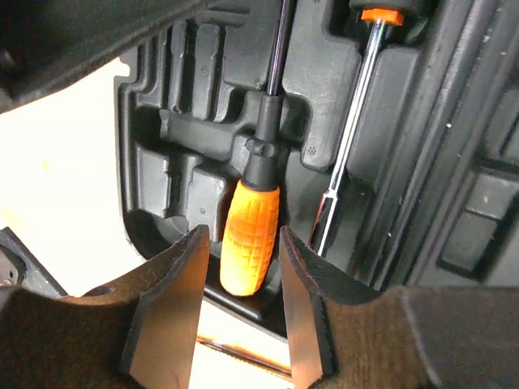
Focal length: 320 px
In the camera image, which side of the gripper is the thin screwdriver at pixel x=383, y=18 on: left or right? Answer in JSON. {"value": "right"}
Compared with the orange-handled screwdriver at pixel x=251, y=226, is the thin screwdriver at pixel x=383, y=18 on the right or the left in the picture? Answer in JSON. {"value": "right"}
To reach the orange-handled screwdriver at pixel x=251, y=226 in this image, which way should the thin screwdriver at pixel x=383, y=18 go vertically? Answer in JSON. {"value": "down"}
